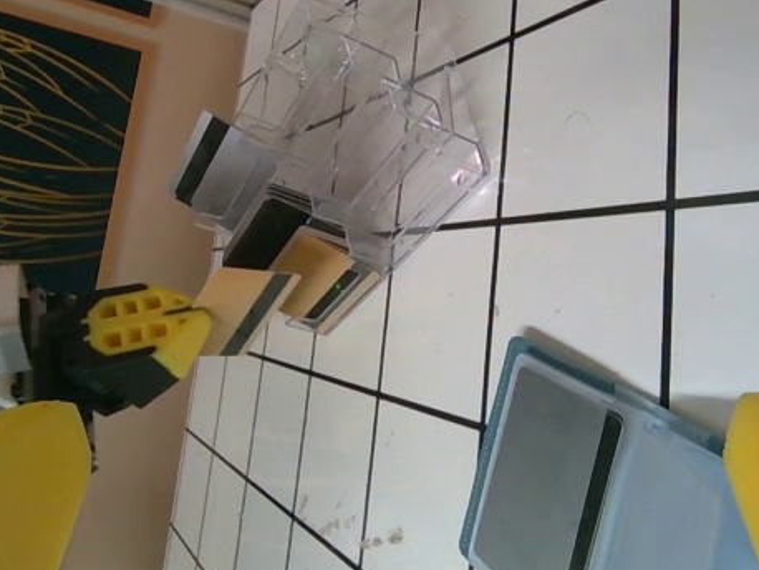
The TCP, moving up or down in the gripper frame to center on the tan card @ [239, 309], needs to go 16.4 cm down.
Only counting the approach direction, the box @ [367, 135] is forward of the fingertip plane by 37.2 cm.
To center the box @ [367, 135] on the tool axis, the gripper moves 2.0 cm left and 10.2 cm down.
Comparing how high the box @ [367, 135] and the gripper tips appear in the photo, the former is higher.
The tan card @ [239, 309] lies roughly 31.2 cm from the fingertips.
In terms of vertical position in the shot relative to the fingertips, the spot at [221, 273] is further up.
